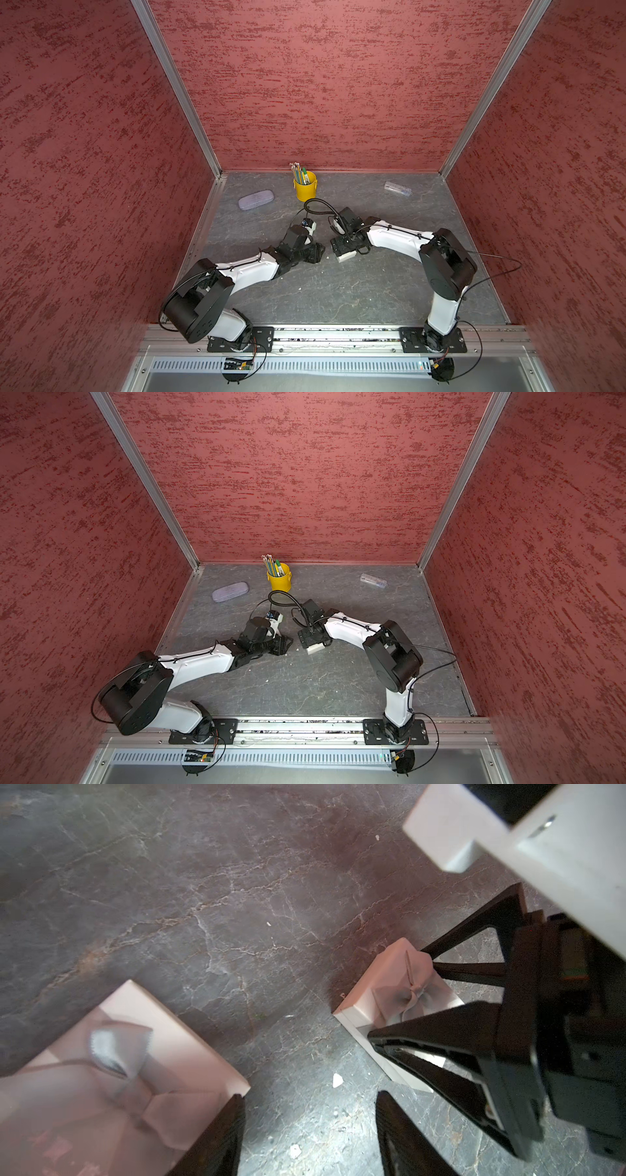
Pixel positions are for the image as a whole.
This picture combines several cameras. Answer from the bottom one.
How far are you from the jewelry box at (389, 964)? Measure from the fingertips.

Roughly 4.0 inches.

